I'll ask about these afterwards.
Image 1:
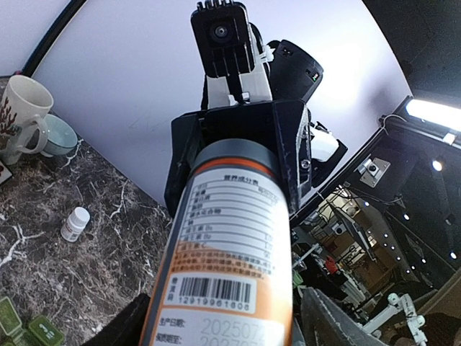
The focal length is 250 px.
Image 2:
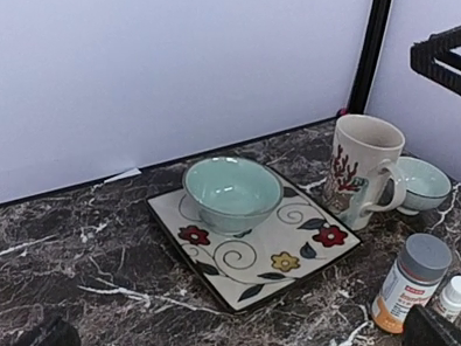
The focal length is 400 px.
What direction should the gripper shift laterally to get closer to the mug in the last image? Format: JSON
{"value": "right"}
